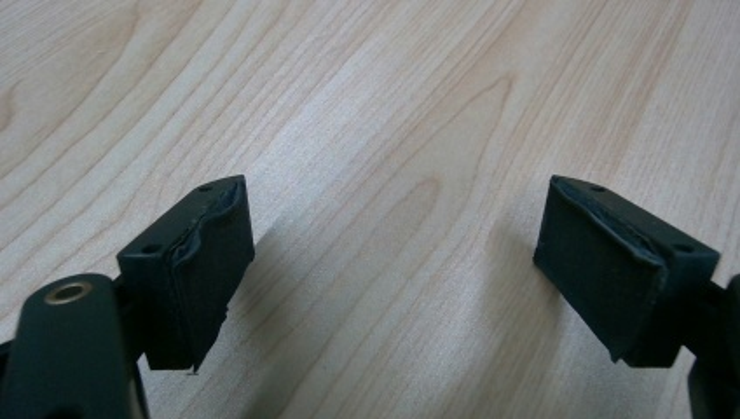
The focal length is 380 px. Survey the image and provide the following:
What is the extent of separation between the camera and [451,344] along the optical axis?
3.85 inches

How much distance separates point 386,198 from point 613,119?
8.1 cm

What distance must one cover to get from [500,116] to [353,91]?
0.05 m

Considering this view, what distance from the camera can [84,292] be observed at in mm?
62

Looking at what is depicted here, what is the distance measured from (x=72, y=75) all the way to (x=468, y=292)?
0.15 meters

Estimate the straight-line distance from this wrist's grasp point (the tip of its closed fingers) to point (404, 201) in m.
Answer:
0.005

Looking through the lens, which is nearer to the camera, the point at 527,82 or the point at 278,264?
the point at 278,264

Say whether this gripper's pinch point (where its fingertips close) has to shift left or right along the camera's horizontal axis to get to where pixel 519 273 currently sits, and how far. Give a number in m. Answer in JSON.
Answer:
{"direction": "right", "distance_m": 0.032}

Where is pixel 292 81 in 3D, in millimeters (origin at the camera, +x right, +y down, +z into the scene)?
(-27, -44, 129)

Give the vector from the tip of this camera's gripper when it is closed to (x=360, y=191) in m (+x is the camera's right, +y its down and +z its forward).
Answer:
(-0.013, -0.008, 0.003)

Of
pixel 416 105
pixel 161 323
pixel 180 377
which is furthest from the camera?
pixel 416 105

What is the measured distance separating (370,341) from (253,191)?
0.182 ft

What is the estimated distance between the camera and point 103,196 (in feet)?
0.37

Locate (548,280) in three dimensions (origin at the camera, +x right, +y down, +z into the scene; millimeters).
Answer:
(49, 19, 104)

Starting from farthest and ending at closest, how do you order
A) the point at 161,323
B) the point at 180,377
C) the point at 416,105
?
the point at 416,105 → the point at 180,377 → the point at 161,323

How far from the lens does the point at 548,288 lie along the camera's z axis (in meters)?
0.10

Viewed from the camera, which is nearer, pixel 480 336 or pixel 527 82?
pixel 480 336

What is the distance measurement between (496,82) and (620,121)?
0.04 m

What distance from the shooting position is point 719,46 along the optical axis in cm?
13.4

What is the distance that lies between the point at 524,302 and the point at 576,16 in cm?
11.2

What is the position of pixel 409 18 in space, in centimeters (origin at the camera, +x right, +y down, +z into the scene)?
(1.5, -7.1, 14.1)

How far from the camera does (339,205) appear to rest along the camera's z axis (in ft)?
0.37

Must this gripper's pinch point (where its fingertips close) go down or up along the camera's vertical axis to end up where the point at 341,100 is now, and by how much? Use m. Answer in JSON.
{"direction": "up", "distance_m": 0.038}

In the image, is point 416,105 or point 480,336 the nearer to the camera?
point 480,336

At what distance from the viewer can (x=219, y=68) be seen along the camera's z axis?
0.428ft

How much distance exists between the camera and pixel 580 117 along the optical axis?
12.5 centimetres

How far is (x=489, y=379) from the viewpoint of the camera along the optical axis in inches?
3.72
